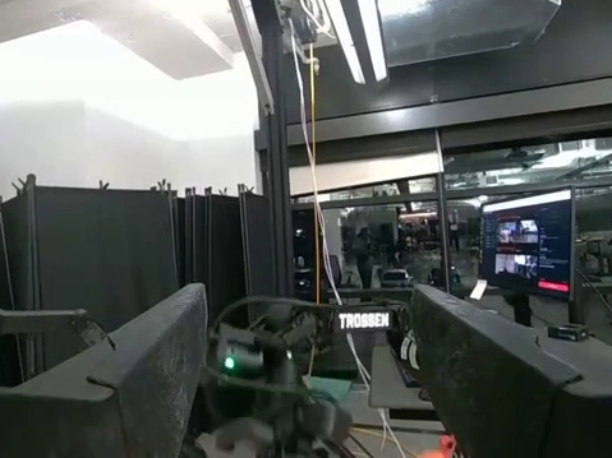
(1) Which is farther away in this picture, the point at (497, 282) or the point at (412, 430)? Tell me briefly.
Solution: The point at (497, 282), by depth.
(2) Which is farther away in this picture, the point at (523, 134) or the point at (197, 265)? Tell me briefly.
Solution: The point at (523, 134), by depth.
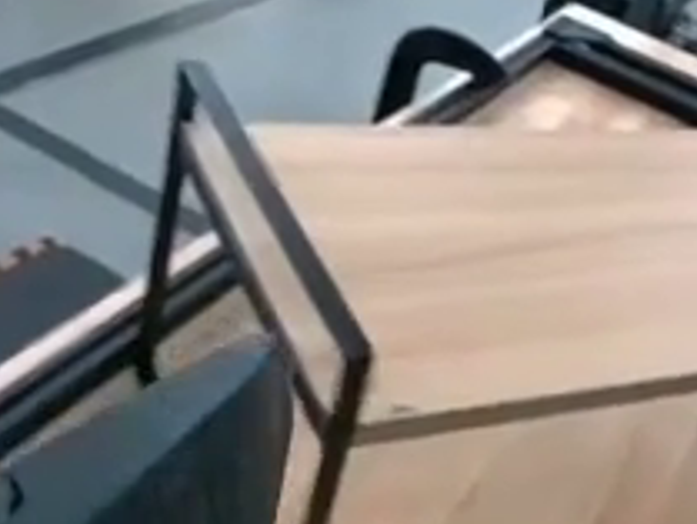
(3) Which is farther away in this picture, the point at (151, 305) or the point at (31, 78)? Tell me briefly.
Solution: The point at (31, 78), by depth.
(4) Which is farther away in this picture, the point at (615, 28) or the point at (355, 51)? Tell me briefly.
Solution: The point at (355, 51), by depth.
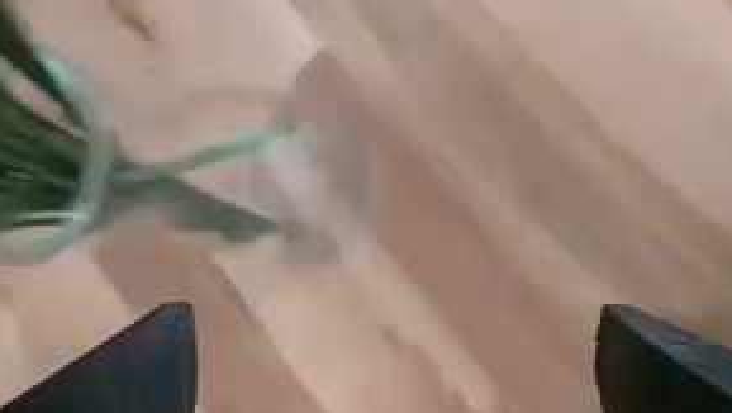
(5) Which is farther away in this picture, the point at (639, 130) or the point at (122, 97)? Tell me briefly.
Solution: The point at (122, 97), by depth.
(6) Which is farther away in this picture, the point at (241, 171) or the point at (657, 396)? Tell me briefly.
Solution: The point at (241, 171), by depth.
